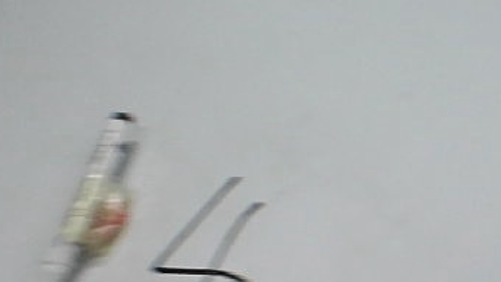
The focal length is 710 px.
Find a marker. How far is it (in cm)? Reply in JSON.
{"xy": [98, 215], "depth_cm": 43.1}
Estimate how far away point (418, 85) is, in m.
0.406
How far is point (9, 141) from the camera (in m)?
0.521
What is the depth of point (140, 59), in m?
0.509
